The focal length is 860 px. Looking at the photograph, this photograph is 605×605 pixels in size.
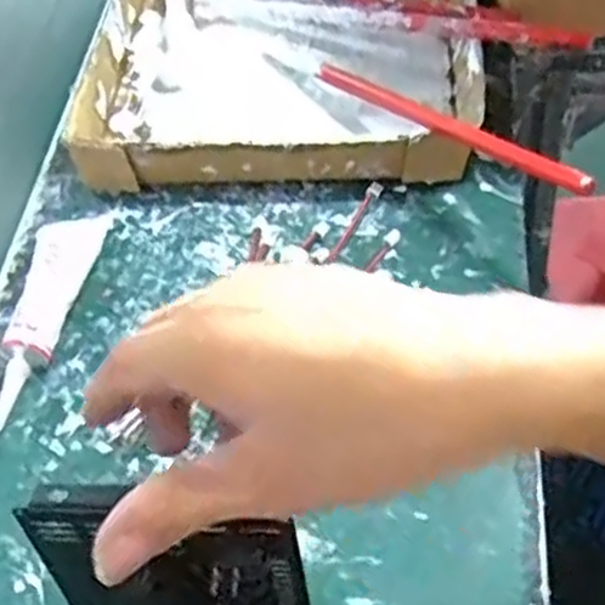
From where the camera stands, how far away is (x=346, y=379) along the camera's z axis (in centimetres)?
23.2

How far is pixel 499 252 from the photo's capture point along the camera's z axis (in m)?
0.451

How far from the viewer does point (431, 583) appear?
1.168ft

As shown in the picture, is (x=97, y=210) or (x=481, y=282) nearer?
(x=481, y=282)

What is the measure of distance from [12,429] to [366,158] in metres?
0.231

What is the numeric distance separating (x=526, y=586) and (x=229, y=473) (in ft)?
0.553

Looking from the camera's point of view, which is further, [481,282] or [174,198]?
[174,198]

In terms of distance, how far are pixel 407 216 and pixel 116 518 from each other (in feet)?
0.869

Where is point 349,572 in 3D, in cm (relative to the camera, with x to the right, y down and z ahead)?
(1.9, 11.2, 36.2)

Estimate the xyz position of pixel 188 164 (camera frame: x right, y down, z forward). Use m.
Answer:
(-0.065, -0.079, 0.493)

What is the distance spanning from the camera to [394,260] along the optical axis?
458 millimetres

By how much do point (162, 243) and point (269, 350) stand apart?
0.261 metres

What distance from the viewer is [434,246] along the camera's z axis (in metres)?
0.458

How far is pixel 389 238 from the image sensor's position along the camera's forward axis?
1.517 feet

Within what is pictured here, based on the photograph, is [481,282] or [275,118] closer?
[481,282]

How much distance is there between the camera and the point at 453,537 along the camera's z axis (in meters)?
0.366

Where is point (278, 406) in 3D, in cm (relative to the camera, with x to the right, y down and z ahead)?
(-0.6, 2.8, 23.6)

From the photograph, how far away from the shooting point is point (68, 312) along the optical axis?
0.450 meters

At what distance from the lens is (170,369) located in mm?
250

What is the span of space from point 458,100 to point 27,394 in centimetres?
29.4

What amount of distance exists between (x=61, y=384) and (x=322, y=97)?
0.782 ft

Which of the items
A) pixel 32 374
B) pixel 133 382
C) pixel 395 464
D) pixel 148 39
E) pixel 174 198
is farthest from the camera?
pixel 148 39

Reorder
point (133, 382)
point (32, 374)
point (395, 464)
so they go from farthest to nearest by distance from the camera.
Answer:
1. point (32, 374)
2. point (133, 382)
3. point (395, 464)
